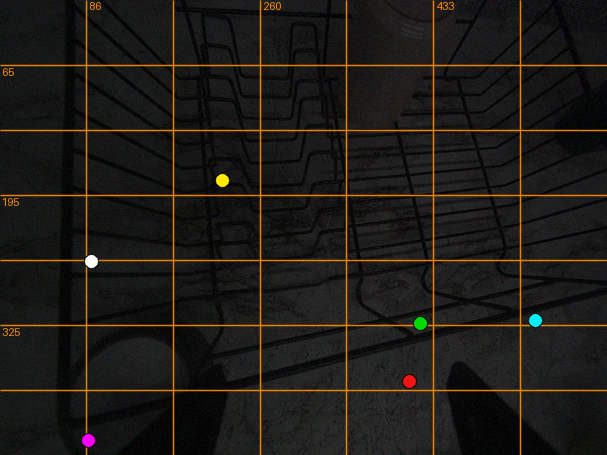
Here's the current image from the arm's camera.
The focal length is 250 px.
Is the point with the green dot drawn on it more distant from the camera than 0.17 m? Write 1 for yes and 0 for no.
1

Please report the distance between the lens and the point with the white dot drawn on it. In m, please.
Maybe 0.271 m.

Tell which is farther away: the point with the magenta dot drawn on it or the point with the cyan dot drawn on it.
The point with the cyan dot drawn on it is deeper.

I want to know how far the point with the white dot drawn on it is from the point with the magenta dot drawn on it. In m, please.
~0.141 m

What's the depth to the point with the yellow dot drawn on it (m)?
That's 0.293 m.

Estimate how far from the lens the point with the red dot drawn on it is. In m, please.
That's 0.261 m.

